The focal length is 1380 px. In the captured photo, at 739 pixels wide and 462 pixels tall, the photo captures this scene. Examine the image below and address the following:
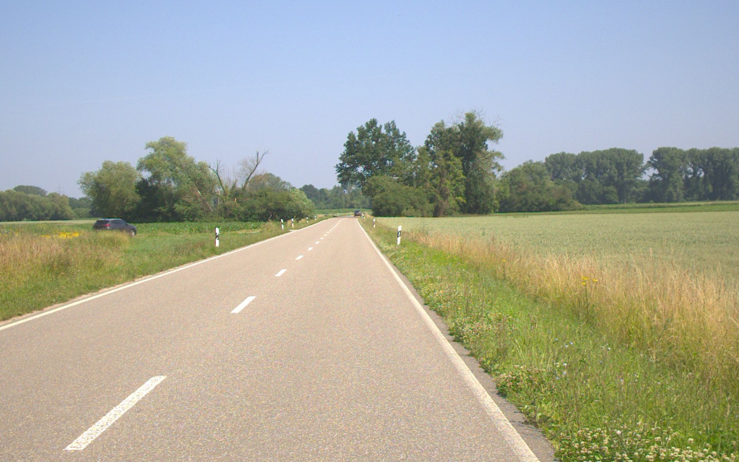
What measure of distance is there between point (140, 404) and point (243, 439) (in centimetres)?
200

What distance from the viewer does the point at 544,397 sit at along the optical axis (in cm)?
1085

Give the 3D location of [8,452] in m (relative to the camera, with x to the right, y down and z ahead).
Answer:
(-2.27, 1.39, 8.68)

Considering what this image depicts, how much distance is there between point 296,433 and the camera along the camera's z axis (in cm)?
951

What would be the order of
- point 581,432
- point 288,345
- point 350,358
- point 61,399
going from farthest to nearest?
point 288,345 → point 350,358 → point 61,399 → point 581,432

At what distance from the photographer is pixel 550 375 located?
1115 centimetres

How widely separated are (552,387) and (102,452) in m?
3.80

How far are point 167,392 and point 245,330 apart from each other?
6041mm

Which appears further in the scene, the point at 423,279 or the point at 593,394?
the point at 423,279

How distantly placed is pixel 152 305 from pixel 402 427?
12.8 meters

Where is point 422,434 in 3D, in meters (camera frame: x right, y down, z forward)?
(0.36, 1.38, 9.41)

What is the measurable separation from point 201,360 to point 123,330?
3.73 meters

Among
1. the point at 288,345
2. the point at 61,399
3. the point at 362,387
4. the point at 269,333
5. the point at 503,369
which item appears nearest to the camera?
the point at 61,399

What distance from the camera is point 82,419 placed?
10149mm

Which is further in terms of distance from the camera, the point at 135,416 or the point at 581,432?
the point at 135,416

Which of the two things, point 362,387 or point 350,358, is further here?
point 350,358

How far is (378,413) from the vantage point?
34.4ft

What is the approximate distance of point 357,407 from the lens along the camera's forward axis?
35.1 feet

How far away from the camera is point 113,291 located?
1016 inches

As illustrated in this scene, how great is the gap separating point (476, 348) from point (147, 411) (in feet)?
18.4

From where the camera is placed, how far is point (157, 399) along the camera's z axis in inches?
440

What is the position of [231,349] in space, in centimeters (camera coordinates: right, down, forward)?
(-151, 129, 1512)

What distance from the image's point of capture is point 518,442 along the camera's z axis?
9234 mm
